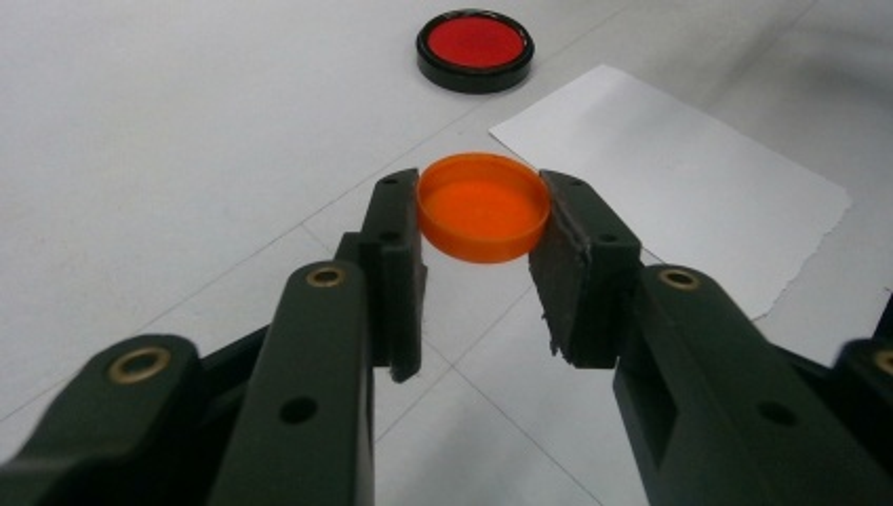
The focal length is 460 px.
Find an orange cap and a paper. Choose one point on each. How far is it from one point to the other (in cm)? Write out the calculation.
Orange cap: at (481, 226), depth: about 8.6 cm
Paper: at (729, 211), depth: about 21.2 cm
Gap in the image plane: about 12.6 cm
Depth gap = 21.2 - 8.6 = 12.6 cm
Total distance = sqrt(gap in the image plane^2 + depth gap^2) = sqrt(12.6^2 + 12.6^2) = 17.8 cm
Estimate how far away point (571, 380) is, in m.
0.163
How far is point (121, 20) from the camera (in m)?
0.290
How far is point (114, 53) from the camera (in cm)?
26.9
